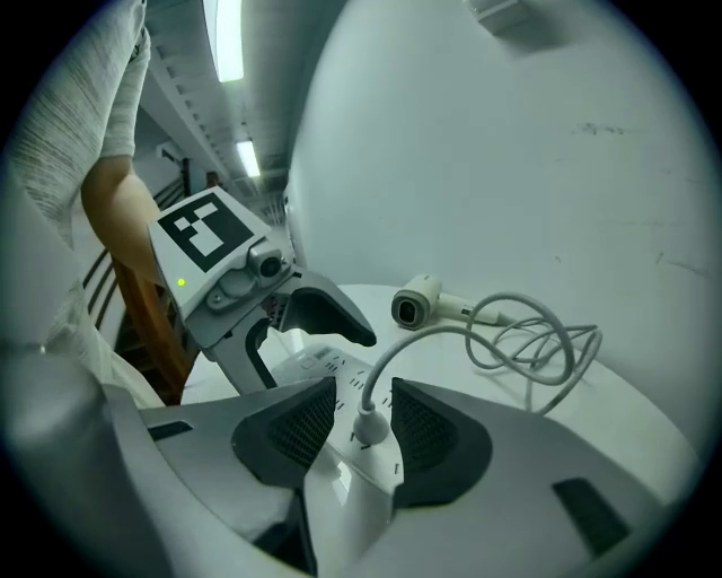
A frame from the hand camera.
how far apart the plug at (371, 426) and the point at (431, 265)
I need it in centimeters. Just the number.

38.0

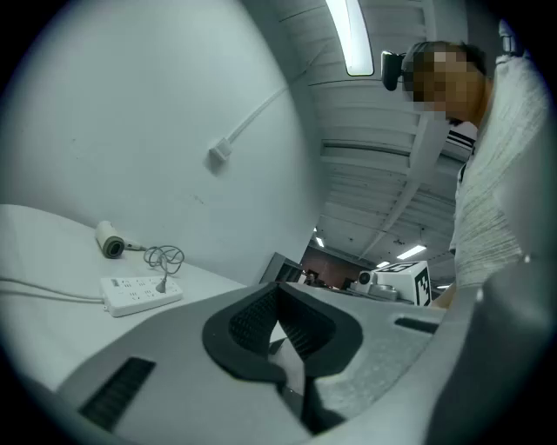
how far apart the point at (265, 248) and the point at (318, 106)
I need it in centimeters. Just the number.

166.1

